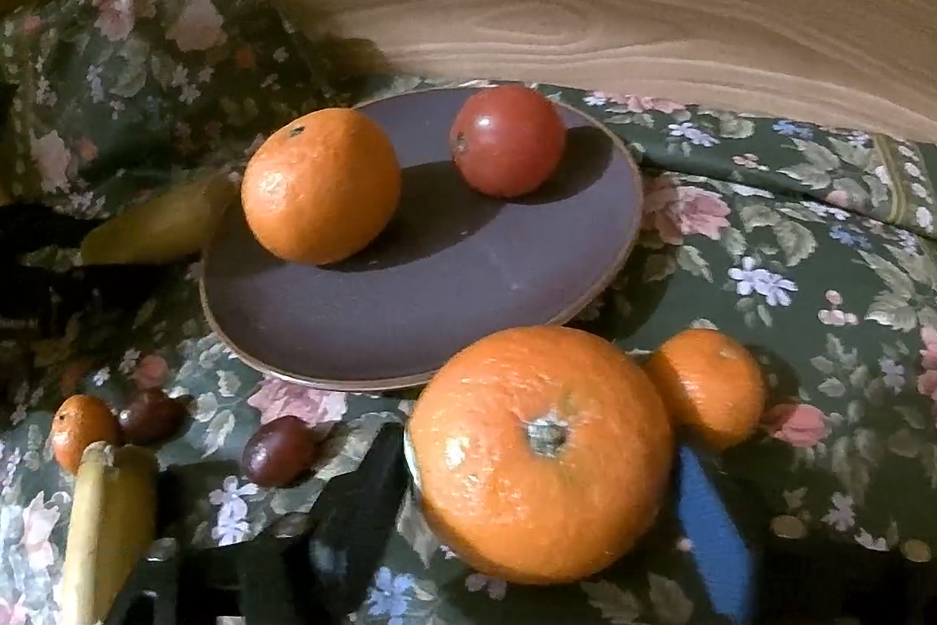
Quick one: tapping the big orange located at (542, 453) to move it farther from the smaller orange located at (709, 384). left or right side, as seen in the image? right
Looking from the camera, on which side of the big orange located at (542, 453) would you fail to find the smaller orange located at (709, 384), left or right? left
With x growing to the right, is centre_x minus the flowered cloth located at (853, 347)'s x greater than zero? no
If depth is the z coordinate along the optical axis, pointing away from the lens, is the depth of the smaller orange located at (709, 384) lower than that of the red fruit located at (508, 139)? yes
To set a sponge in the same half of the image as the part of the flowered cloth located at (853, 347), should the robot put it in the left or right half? right
